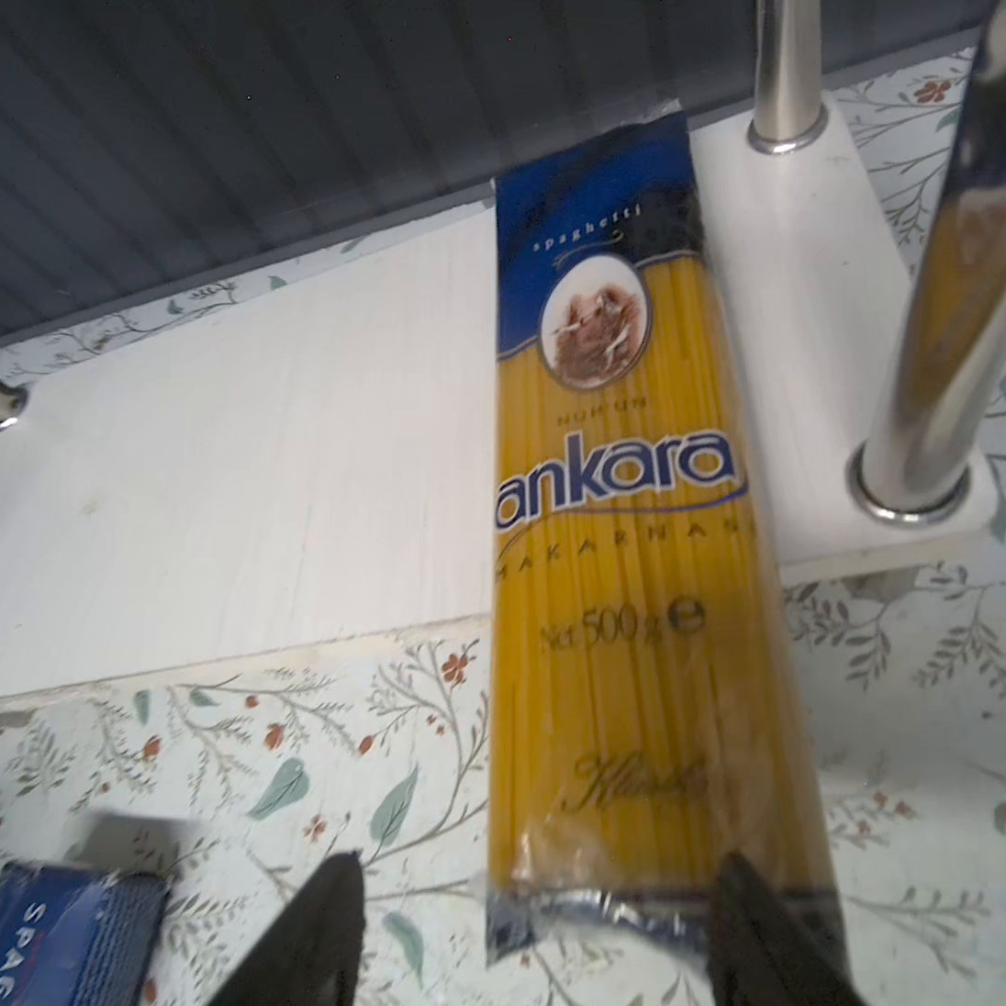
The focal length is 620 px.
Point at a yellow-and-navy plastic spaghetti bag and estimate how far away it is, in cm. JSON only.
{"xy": [651, 754], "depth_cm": 14.6}
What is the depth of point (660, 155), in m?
0.235
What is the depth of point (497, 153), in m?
0.439
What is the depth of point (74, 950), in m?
0.243
